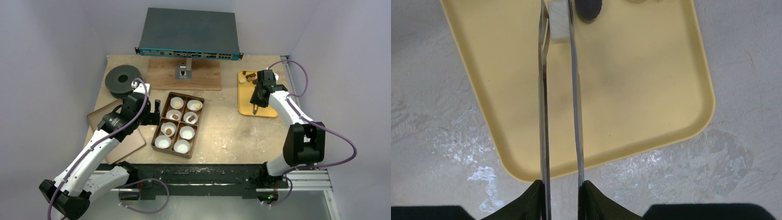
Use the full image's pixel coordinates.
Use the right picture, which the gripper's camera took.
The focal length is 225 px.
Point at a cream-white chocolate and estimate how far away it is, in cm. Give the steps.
Pixel: (559, 28)
Endpoints: (548, 22), (568, 21)
Size in pixels = sqrt((568 - 548)^2 + (22 - 21)^2) = 20 px
True size: about 1.8 cm
Depth = focal length * true size / size in pixels = 225 * 1.8 / 20 = 20.2 cm
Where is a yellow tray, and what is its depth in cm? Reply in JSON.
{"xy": [633, 103], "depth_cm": 22.8}
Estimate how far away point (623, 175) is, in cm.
24.4
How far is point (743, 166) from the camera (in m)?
0.236
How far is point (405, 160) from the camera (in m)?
0.254
